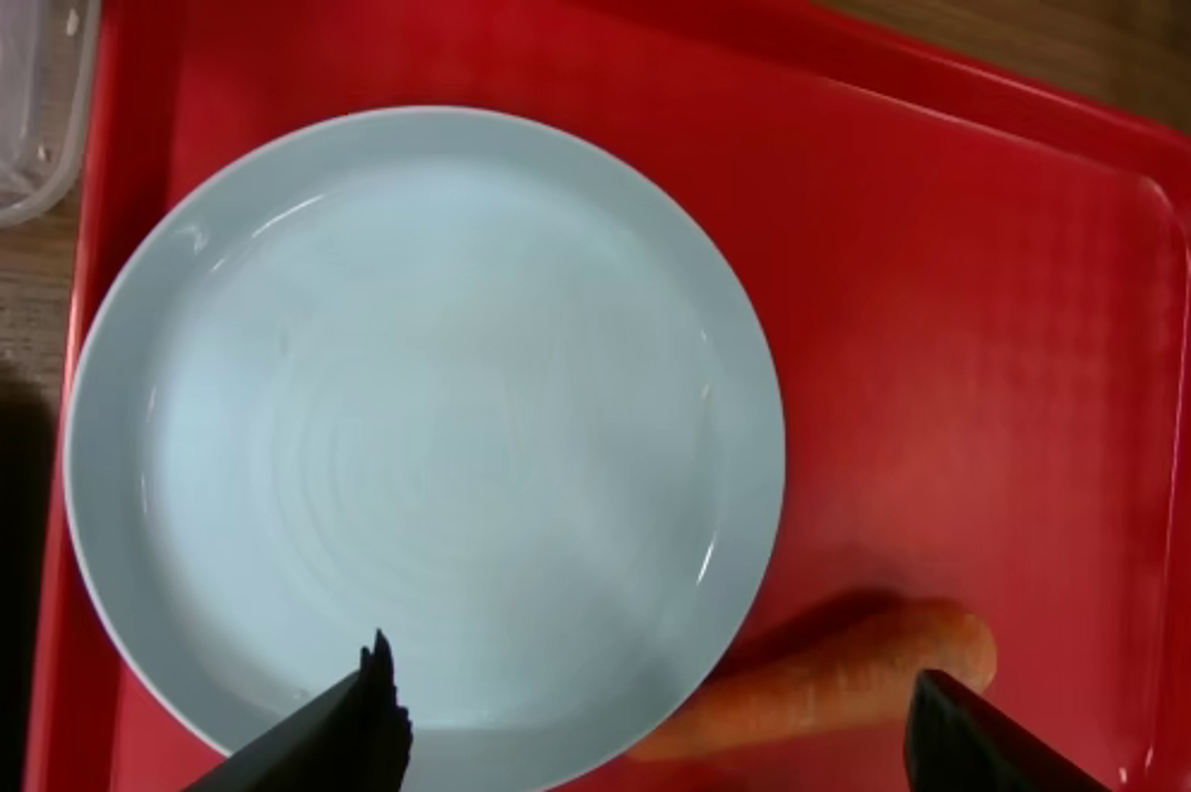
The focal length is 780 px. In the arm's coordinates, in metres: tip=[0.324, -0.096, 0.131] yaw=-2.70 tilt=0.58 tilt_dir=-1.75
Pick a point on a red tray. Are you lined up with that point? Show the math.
Red tray: at (973, 229)
Where the gripper would land: (482, 553)
Error right in the picture ≈ 0.180 m
Error up in the picture ≈ 0.113 m
Picture right, in the arm's axes = (cos(yaw), sin(yaw)) = (cos(-2.70), sin(-2.70)) = (-0.904, -0.427)
Picture up, in the arm's axes = (-sin(yaw), cos(yaw)) = (0.427, -0.904)
Move = error right × picture right + error up × picture up = 0.180 × (-0.904, -0.427) + 0.113 × (0.427, -0.904) = (-0.114, -0.179) m
Goal = tip + move = (0.324, -0.096) + (-0.114, -0.179) = (0.210, -0.275) m
Length of the move = √((-0.114)² + (-0.179)²) = 0.212 m
Lined up (within 0.02 m)? 0.212 ≥ 0.02, so no
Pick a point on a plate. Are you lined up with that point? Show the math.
Plate: at (423, 433)
Where the gripper would land: (482, 553)
Error right in the picture ≈ -0.017 m
Error up in the picture ≈ 0.035 m
Picture right, in the arm's axes = (cos(yaw), sin(yaw)) = (cos(-2.70), sin(-2.70)) = (-0.904, -0.427)
Picture up, in the arm's axes = (-sin(yaw), cos(yaw)) = (0.427, -0.904)
Move = error right × picture right + error up × picture up = -0.017 × (-0.904, -0.427) + 0.035 × (0.427, -0.904) = (0.030, -0.024) m
Goal = tip + move = (0.324, -0.096) + (0.030, -0.024) = (0.354, -0.120) m
Length of the move = √(0.030² + (-0.024)²) = 0.038 m
Lined up (within 0.02 m)? 0.038 ≥ 0.02, so no
